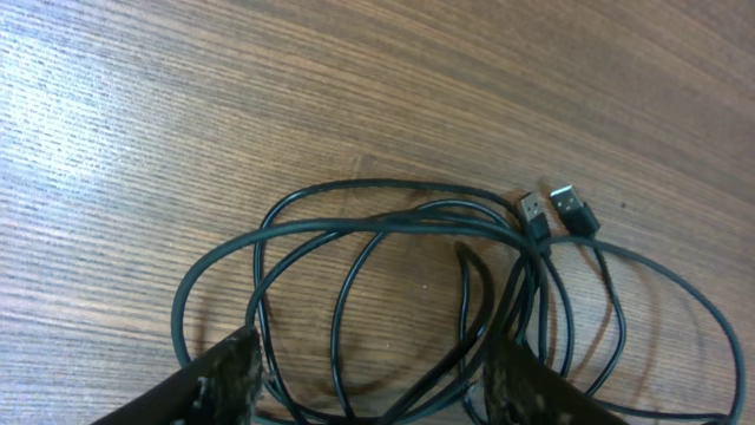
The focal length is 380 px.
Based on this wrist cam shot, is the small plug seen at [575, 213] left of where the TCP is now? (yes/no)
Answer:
No.
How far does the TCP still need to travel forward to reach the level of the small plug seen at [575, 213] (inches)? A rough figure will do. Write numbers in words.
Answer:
Four inches.
